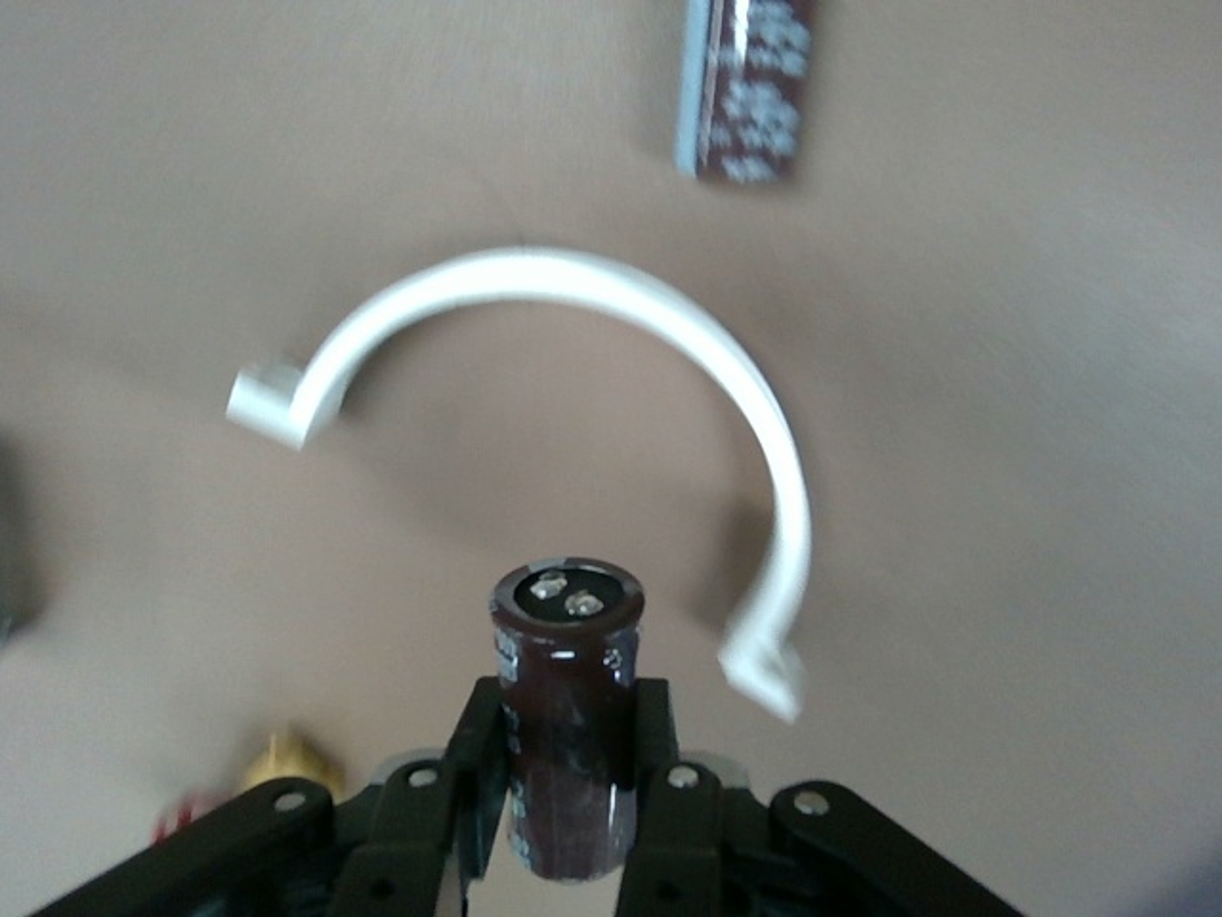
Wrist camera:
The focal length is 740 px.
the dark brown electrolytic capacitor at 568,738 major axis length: 6.6 centimeters
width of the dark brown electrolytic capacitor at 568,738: 2.5 centimeters
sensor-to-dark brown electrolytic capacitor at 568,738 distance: 14.1 centimeters
